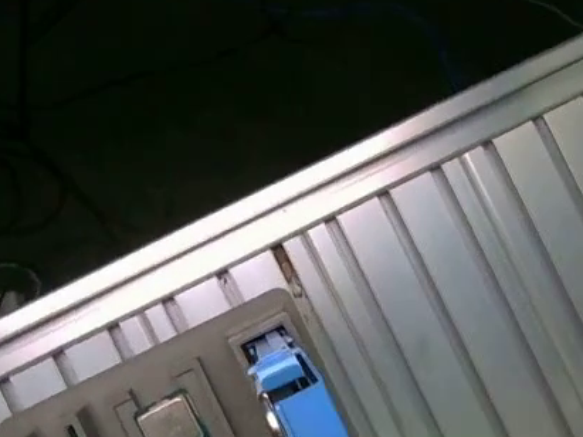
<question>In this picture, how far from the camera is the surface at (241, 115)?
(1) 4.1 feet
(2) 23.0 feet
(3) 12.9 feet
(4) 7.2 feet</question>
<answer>(1) 4.1 feet</answer>
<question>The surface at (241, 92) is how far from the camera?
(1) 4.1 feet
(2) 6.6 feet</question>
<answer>(1) 4.1 feet</answer>
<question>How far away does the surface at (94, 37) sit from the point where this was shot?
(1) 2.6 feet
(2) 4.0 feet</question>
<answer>(2) 4.0 feet</answer>
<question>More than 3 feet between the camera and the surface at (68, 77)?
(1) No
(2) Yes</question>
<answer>(2) Yes</answer>
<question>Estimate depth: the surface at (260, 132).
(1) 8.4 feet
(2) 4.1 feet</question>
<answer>(2) 4.1 feet</answer>
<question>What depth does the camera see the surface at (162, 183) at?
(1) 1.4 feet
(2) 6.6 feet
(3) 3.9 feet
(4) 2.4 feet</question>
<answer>(3) 3.9 feet</answer>
